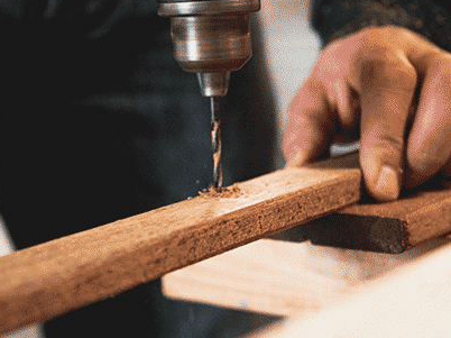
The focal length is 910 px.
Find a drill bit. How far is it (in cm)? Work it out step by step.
Pixel: (217, 143)
Opposite edges: (214, 97), (218, 188)
Apparent size = √((218 − 214)² + (188 − 97)²) = 91 px
True size ≈ 3.8 cm
Distance = focal length × true size ÷ apparent size = 910 × 3.8 ÷ 91 = 38.0 cm
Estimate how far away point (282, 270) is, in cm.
39.2
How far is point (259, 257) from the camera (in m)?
0.398
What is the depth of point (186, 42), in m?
0.328
